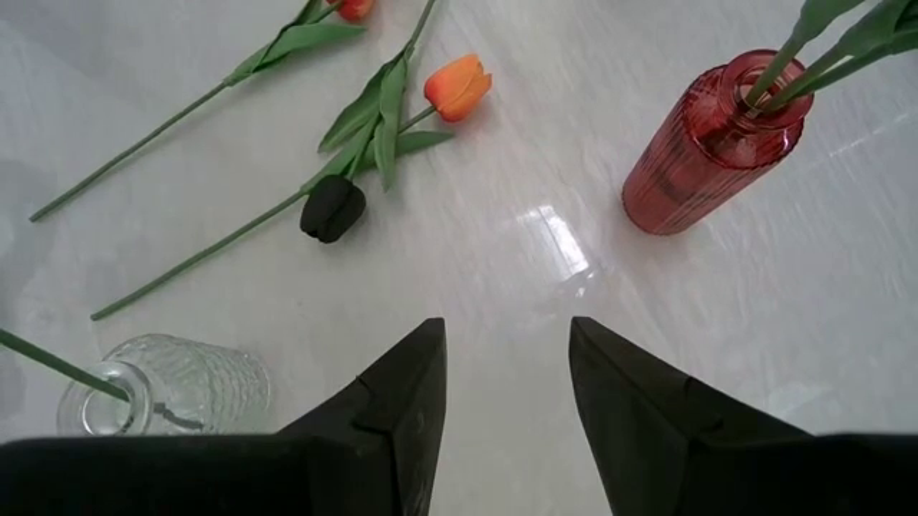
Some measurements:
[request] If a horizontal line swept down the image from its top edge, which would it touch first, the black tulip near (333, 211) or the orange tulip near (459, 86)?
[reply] the orange tulip
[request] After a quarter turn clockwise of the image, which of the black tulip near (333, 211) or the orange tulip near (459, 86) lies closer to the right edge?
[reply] the orange tulip
